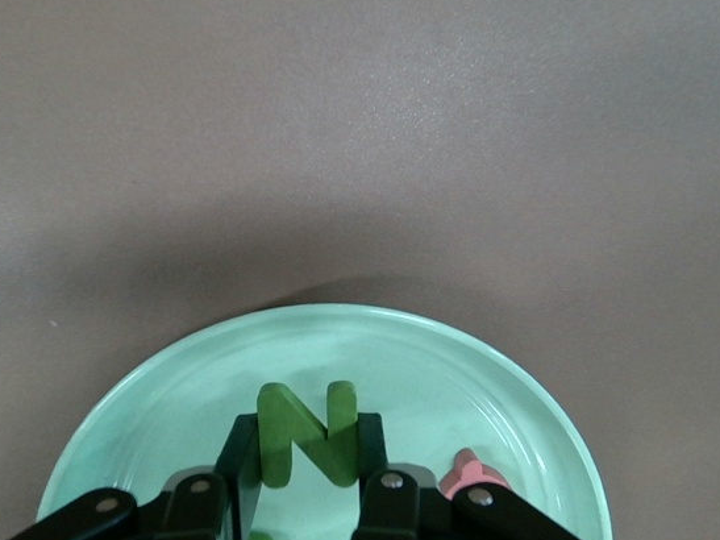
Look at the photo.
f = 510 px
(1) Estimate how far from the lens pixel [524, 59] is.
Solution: 17.8 cm.
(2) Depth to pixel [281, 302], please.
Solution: 18.5 cm.
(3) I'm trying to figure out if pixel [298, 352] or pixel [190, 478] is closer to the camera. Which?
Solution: Pixel [190, 478].
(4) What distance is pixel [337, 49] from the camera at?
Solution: 17.2 cm.
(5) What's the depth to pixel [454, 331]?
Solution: 16.5 cm.
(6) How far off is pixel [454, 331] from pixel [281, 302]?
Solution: 6.3 cm.
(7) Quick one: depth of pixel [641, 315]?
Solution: 19.6 cm.
